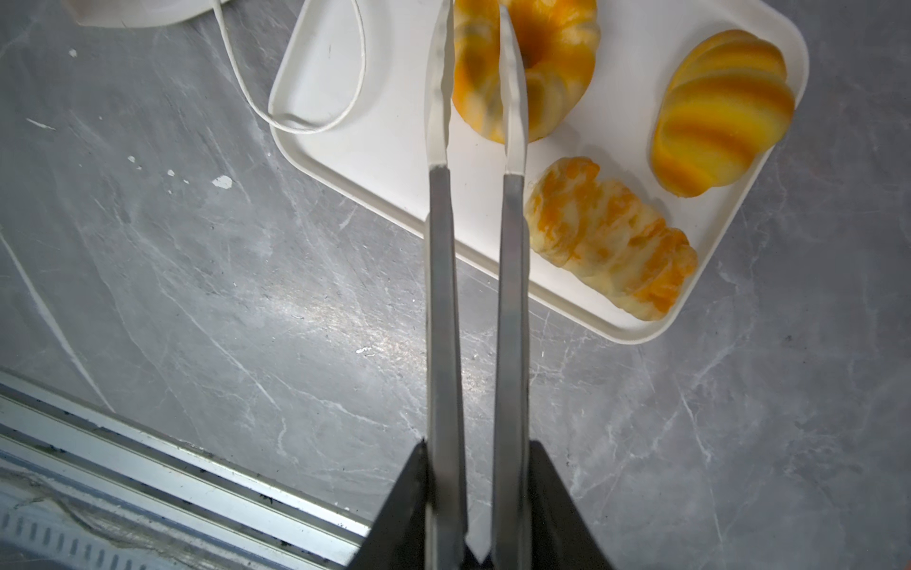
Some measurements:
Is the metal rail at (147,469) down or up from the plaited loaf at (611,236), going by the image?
down

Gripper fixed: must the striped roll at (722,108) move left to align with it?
yes

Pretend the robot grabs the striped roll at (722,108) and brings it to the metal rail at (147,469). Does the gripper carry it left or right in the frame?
left

